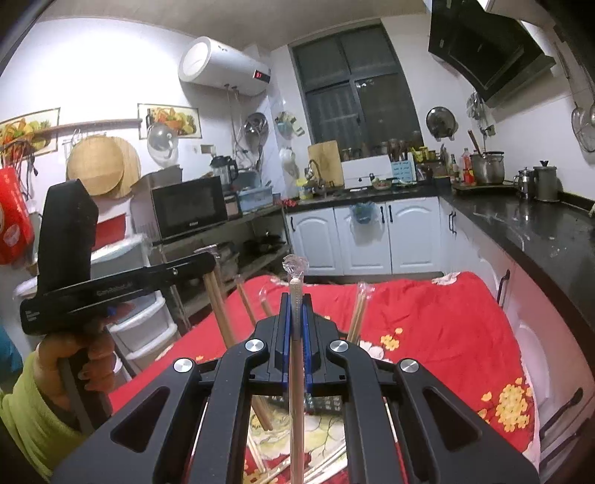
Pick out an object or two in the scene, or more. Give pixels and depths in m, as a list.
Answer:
- microwave [190, 209]: 1.063 m

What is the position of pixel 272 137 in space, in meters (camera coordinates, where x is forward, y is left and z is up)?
(2.069, 0.230, 1.046)

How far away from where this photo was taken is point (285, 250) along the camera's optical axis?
6.257 ft

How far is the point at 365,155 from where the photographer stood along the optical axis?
2063mm

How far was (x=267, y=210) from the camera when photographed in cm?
171.8

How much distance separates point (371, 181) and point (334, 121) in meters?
0.797

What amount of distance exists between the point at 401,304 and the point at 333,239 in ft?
4.425

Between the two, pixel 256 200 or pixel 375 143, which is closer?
pixel 256 200

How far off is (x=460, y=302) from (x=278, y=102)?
2433 millimetres

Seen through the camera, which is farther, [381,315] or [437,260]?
[437,260]

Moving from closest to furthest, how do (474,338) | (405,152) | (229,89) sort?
(474,338), (229,89), (405,152)

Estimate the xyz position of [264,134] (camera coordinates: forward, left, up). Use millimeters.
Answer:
(2056, 307, 1077)

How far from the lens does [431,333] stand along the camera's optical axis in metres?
0.377

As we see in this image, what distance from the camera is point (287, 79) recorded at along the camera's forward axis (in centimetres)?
207.7

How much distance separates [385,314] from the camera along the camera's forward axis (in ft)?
1.610

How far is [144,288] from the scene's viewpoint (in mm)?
123

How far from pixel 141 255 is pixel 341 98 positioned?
92.51 inches

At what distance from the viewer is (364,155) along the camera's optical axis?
2067mm
